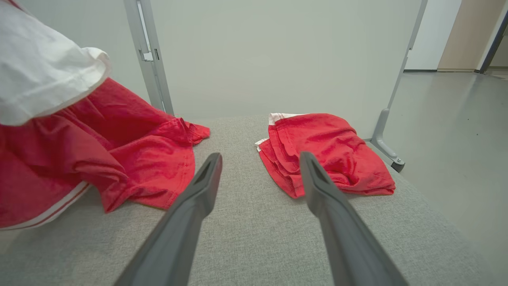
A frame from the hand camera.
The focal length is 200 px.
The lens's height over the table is 212 millimetres.
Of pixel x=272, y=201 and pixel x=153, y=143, pixel x=153, y=143 is higher.
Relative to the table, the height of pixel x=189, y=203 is 148 millimetres.
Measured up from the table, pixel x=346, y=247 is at 153 millimetres.
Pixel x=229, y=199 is 0 millimetres above the table.
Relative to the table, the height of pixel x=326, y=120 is 53 millimetres.
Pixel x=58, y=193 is 43 millimetres above the table.
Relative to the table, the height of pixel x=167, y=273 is 150 millimetres.
